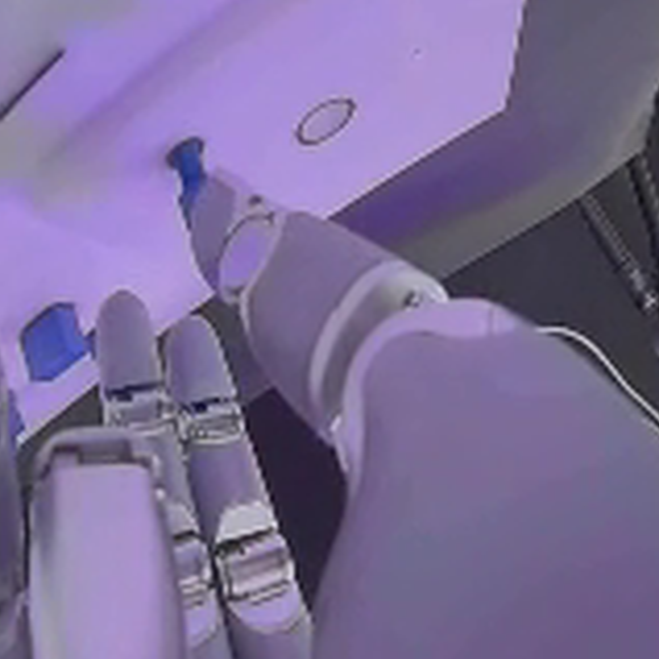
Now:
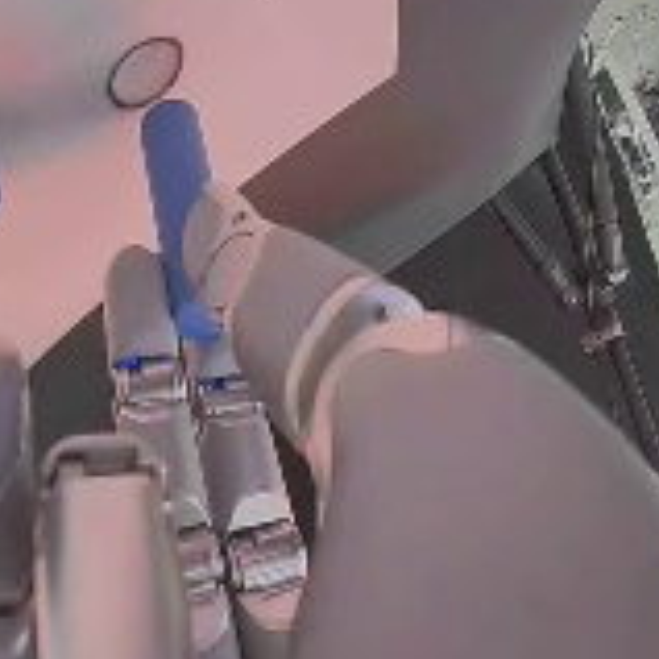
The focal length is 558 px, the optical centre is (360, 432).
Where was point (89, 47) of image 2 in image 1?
[288, 105]
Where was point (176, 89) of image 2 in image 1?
[344, 130]
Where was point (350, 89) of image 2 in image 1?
[466, 121]
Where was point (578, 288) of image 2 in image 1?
[654, 292]
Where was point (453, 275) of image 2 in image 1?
[530, 270]
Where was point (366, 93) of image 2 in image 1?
[479, 123]
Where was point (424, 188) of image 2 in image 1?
[519, 191]
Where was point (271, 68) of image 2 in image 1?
[410, 111]
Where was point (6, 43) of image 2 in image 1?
[235, 102]
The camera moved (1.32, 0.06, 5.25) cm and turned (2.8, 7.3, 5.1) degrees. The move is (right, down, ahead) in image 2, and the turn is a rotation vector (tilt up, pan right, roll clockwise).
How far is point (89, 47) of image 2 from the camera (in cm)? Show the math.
In image 1: (288, 105)
Lens distortion: too large to triangulate
Estimated depth ≈ 10.9 cm
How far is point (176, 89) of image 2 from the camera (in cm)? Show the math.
In image 1: (344, 130)
Lens distortion: too large to triangulate
Estimated depth ≈ 14.3 cm
